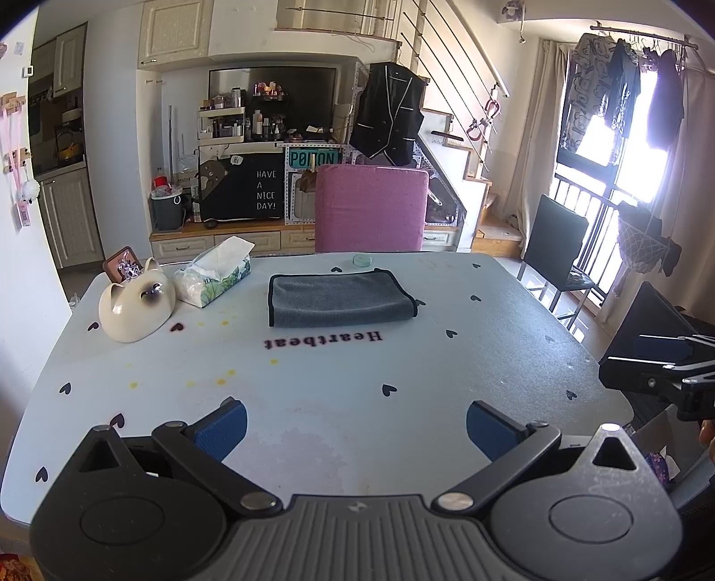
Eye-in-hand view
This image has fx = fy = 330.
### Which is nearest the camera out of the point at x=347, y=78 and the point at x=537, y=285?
the point at x=347, y=78

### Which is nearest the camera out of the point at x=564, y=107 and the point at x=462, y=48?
the point at x=462, y=48

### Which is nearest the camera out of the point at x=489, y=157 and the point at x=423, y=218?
the point at x=423, y=218

